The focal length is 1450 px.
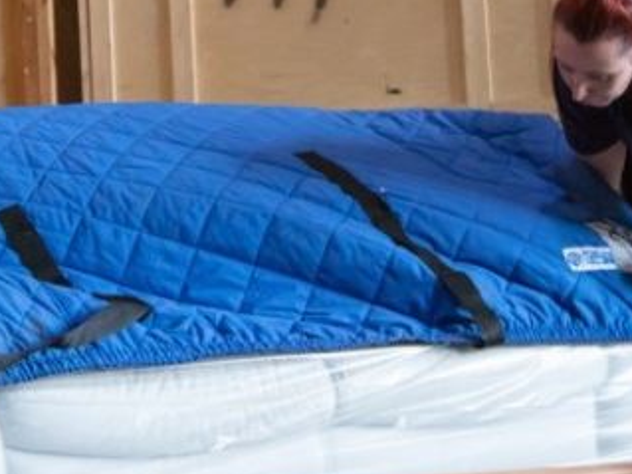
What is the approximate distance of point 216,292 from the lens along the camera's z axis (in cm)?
192

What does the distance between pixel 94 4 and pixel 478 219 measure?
72.3 inches

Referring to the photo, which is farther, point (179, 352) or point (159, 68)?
point (159, 68)

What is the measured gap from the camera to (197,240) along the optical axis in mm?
1996

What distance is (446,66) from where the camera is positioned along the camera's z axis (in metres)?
3.55

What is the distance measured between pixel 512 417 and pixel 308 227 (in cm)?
38

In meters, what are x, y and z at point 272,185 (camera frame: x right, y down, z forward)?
(-0.06, -0.08, 2.12)

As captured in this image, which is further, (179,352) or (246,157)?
(246,157)

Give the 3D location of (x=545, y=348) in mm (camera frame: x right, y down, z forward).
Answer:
(316, 154, 2047)

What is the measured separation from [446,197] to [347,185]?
149 mm

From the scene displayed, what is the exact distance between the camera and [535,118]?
2569 millimetres

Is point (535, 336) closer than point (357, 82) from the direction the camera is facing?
Yes

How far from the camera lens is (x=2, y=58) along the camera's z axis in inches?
147

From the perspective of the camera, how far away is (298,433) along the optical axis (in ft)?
6.19

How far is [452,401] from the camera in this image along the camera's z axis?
198 cm

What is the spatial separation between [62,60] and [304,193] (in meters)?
1.89

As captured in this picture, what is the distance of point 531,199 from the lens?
2.24 meters

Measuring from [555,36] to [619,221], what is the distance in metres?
0.38

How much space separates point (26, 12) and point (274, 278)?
2.00 metres

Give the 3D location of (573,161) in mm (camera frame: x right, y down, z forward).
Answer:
(412, -121, 2389)

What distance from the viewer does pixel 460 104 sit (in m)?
3.53

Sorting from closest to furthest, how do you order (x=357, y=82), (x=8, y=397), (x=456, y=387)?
(x=8, y=397)
(x=456, y=387)
(x=357, y=82)

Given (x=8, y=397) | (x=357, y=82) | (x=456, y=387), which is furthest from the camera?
(x=357, y=82)
